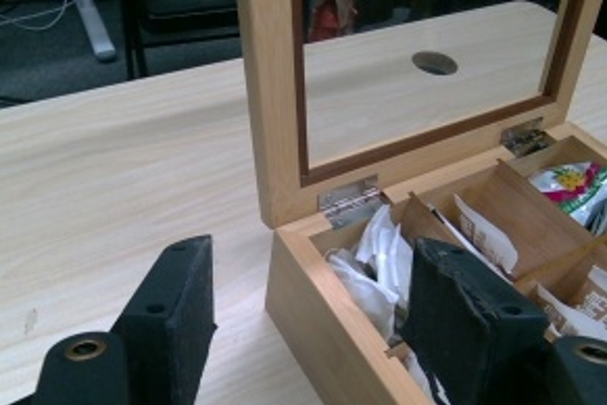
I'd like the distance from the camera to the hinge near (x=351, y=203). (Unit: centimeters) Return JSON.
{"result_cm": 23.7}
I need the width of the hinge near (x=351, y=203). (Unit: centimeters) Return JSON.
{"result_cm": 1.9}
